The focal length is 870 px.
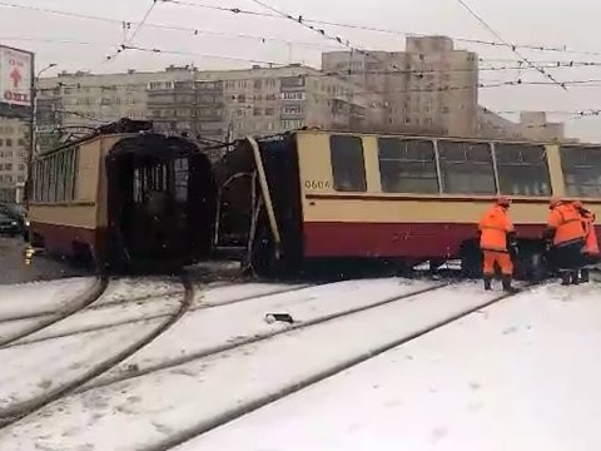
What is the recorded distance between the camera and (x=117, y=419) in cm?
542

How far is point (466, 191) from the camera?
46.4 ft

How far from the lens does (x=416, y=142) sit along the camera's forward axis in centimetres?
1403

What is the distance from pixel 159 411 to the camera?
220 inches

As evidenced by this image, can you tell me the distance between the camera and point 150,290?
12.0 metres

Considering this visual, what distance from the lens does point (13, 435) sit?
5.03 metres

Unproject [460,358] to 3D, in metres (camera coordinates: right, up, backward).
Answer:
(1.27, -1.06, -6.88)

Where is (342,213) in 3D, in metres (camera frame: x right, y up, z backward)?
(0.66, 0.19, -13.67)

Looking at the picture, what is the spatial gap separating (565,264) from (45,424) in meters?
10.0

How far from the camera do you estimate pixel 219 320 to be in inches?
363

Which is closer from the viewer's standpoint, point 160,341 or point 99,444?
point 99,444

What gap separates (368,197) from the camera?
13.8 meters

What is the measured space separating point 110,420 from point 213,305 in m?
5.22

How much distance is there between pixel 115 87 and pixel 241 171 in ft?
11.8

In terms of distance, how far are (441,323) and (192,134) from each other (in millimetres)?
5461

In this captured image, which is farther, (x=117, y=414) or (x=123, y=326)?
(x=123, y=326)

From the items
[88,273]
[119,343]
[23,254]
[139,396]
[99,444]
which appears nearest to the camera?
[99,444]

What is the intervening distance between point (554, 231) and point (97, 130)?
7038 millimetres

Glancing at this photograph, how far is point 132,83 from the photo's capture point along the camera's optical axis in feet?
38.3

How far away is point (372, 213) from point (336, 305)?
3368 millimetres

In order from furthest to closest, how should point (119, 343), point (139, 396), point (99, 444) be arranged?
point (119, 343), point (139, 396), point (99, 444)

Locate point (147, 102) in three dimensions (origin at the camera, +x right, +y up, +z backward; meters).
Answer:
(-1.99, 1.60, -11.34)

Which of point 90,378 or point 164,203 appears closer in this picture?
point 90,378
